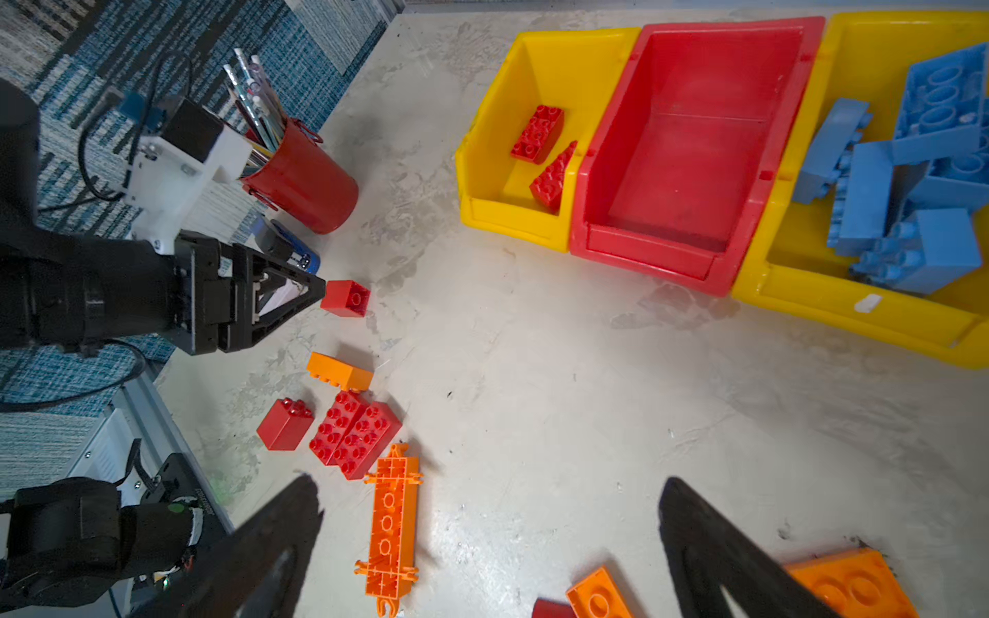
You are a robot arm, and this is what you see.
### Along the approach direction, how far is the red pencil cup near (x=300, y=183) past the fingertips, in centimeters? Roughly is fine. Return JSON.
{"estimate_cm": 38}

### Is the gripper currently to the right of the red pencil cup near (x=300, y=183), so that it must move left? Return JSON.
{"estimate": true}

